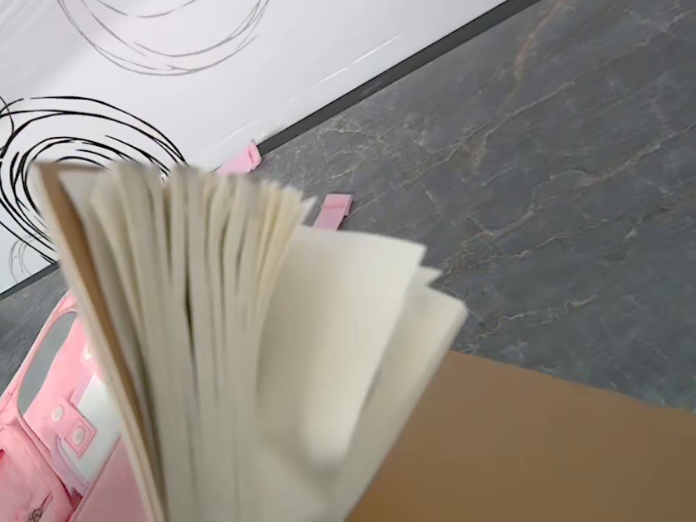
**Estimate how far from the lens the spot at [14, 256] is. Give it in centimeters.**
approx. 76.2 centimeters

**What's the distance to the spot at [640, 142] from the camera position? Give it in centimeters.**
approx. 36.7 centimeters

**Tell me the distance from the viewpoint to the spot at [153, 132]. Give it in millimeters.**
approx. 586 millimeters

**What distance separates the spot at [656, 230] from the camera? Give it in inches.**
approx. 13.4 inches

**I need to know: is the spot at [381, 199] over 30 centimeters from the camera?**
yes

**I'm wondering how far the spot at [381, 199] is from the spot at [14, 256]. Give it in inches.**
approx. 24.4 inches

